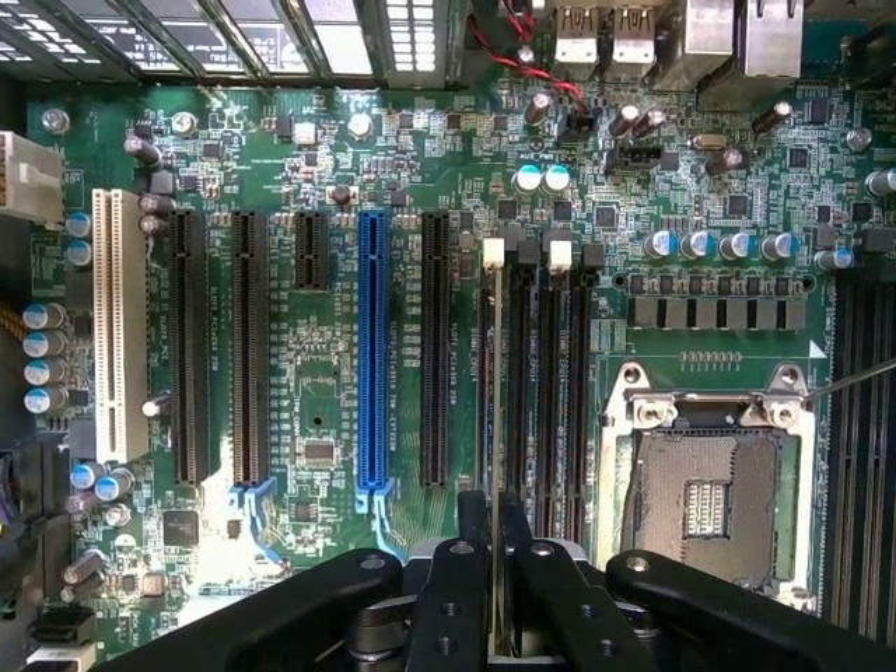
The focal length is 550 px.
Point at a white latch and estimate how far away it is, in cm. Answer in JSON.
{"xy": [492, 251], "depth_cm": 17.0}
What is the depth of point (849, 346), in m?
0.185
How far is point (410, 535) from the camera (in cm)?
19.0
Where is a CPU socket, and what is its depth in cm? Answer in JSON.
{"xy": [709, 490], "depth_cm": 19.1}
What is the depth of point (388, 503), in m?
0.189
